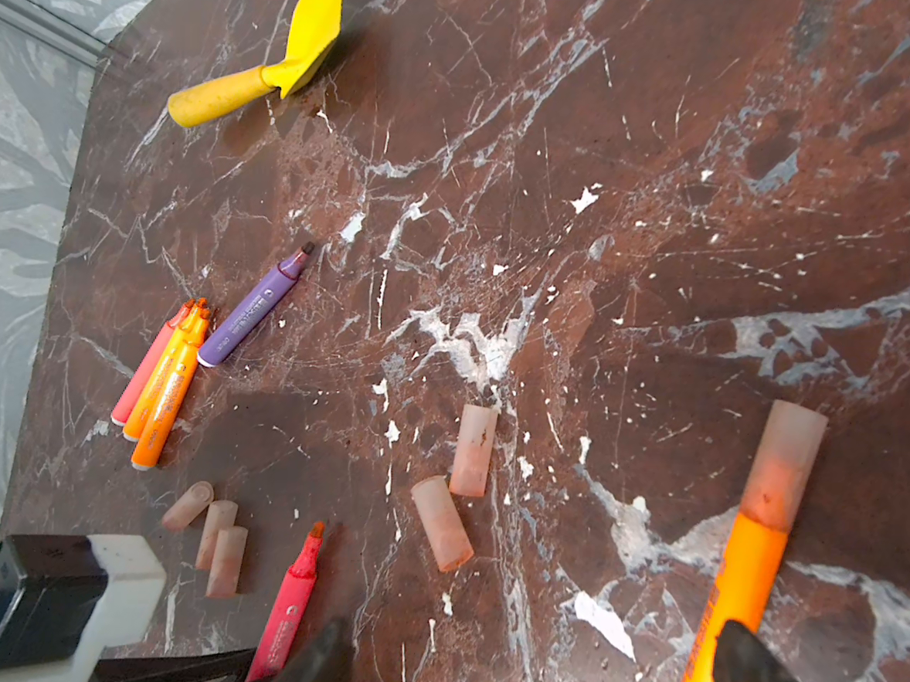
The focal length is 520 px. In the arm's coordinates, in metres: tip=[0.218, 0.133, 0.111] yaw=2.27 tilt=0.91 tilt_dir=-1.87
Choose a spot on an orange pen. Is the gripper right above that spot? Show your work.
Orange pen: pixel (734, 598)
Spot straight below the gripper: (693, 571)
Error right in the image ≈ 0.017 m
Error up in the image ≈ -0.005 m
Image right, in the arm's axes = (cos(yaw), sin(yaw)) = (cos(2.27), sin(2.27)) = (-0.644, 0.765)
Image up, in the arm's axes = (-sin(yaw), cos(yaw)) = (-0.765, -0.644)
Move = error right × image right + error up × image up = 0.017 × (-0.644, 0.765) + (-0.005) × (-0.765, -0.644) = (-0.007, 0.016) m
Goal = tip + move = (0.218, 0.133) + (-0.007, 0.016) = (0.211, 0.149) m
Length of the move = √((-0.007)² + 0.016²) = 0.017 m
Lined up (within 0.02 m)? 0.017 < 0.02, so yes
